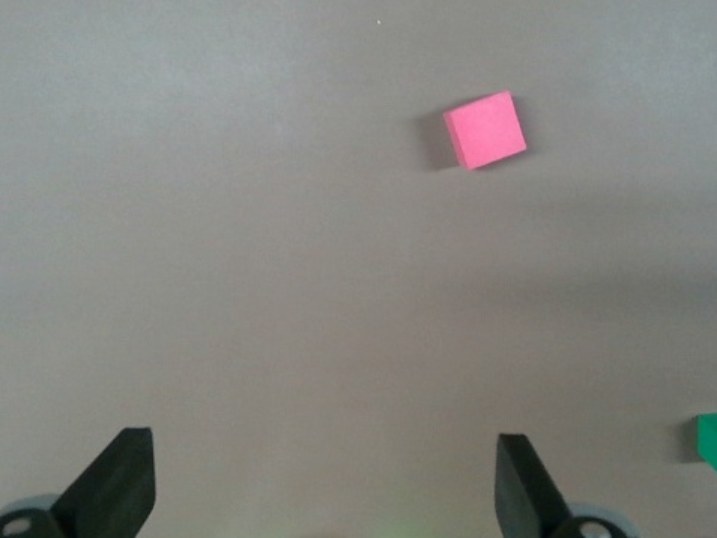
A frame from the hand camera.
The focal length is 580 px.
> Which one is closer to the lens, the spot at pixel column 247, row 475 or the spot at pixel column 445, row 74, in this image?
The spot at pixel column 445, row 74.
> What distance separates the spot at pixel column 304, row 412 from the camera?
Roughly 702 mm.
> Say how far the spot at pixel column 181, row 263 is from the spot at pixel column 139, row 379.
Roughly 155 mm.
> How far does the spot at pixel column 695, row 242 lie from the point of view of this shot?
Roughly 633 mm.
